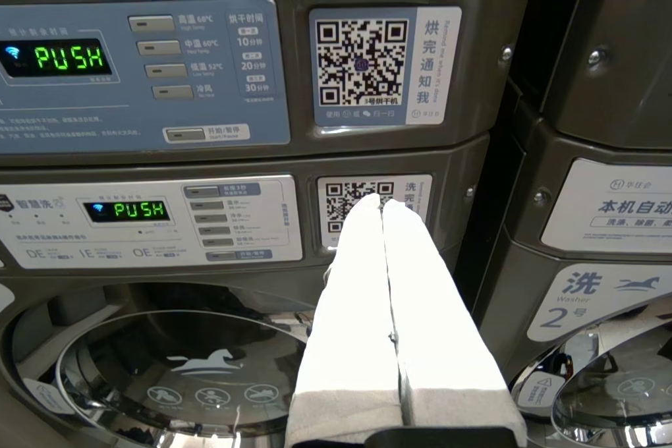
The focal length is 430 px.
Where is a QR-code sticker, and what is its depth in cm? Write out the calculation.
Location: (360, 45)
Edge pixels: (317, 62), (405, 61)
Apparent span = sqrt((405 - 317)^2 + (62 - 61)^2) = 88 px
Physical span: about 6.1 cm
Depth = focal length * physical span / apparent span = 430 * 6.1 / 88 = 29.8 cm
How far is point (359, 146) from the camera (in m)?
0.342
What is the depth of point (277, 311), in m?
0.512
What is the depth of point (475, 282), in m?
0.555
